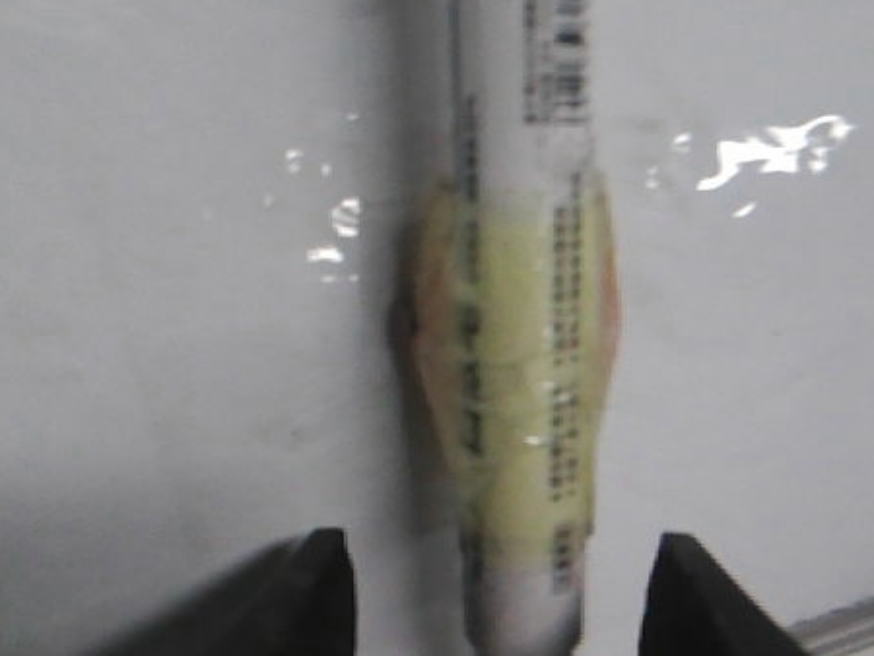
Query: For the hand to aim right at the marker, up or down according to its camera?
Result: Up
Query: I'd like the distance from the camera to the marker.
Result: ~12.4 centimetres
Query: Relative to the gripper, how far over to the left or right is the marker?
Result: Right by 0.2 centimetres
